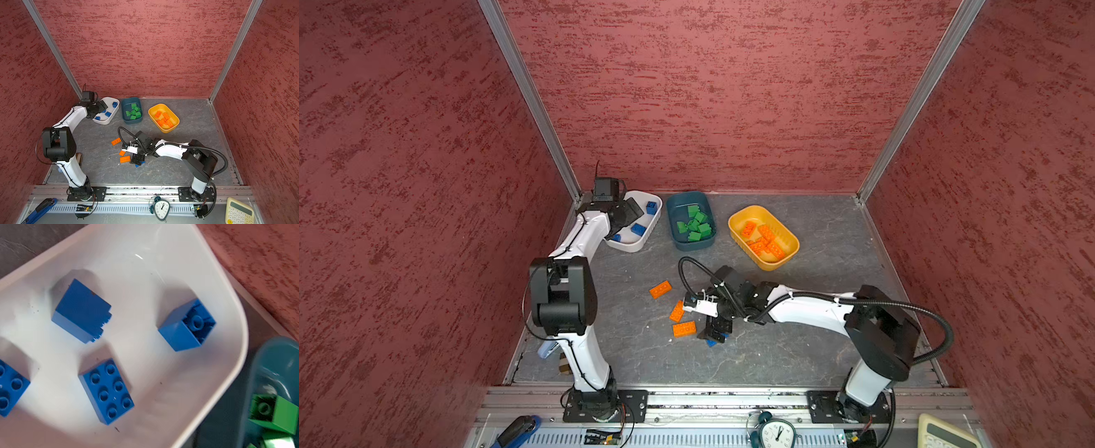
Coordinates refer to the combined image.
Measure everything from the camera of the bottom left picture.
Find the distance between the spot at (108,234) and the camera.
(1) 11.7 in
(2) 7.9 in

2

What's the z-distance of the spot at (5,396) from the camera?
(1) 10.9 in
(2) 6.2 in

2

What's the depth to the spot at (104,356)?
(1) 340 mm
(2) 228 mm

2

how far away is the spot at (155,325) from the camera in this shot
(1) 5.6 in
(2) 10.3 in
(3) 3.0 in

2

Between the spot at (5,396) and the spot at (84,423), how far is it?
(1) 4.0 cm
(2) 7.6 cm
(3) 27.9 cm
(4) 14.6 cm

2

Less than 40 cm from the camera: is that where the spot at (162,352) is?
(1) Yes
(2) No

1

